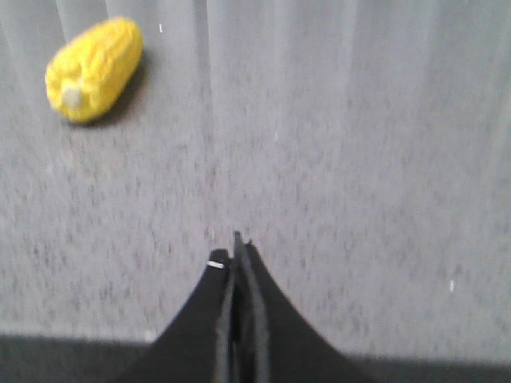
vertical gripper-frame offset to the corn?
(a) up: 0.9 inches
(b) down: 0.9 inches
a
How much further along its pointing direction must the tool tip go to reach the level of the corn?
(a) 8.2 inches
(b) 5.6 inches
a
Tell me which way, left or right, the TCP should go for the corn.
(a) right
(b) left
b
